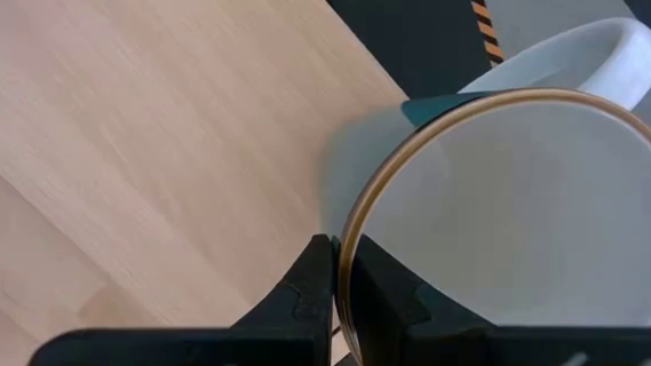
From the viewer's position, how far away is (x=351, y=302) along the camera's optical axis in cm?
9.5

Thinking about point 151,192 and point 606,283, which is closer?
point 606,283

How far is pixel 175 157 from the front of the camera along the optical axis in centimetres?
20.2

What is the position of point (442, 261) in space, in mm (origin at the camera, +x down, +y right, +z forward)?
(28, 42, 134)

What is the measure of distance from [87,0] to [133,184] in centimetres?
10.0

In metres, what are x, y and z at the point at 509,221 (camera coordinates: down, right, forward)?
(0.013, 0.063, 0.130)

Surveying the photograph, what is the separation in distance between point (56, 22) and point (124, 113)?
5.8 cm

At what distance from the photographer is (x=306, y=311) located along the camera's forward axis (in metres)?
0.063

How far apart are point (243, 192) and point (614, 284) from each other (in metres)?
0.167

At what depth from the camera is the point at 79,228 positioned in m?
0.202

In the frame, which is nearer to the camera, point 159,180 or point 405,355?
point 405,355

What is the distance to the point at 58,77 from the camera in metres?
0.191

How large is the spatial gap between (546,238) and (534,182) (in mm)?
23

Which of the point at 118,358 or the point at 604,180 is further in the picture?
the point at 604,180

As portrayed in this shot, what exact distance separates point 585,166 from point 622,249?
3.5 cm

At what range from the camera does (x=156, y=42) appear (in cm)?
19.4

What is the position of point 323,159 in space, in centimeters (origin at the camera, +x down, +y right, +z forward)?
(-1.3, -0.2, 21.0)

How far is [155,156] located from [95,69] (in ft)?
0.182

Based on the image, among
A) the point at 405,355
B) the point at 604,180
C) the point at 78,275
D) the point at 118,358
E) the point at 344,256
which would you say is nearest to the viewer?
the point at 118,358

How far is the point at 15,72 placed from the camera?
0.621ft

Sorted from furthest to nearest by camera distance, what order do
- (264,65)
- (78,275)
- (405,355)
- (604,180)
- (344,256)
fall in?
1. (78,275)
2. (264,65)
3. (604,180)
4. (344,256)
5. (405,355)

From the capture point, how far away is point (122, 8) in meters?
0.190

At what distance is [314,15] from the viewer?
0.659 feet
